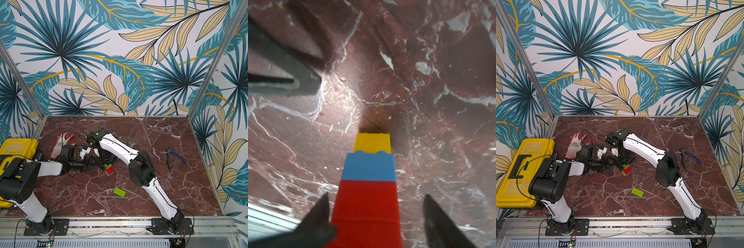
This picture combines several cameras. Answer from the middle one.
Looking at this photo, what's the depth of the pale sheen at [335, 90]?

11.7 cm

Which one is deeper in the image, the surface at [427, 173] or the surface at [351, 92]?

The surface at [427, 173]

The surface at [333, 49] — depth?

10.0 cm

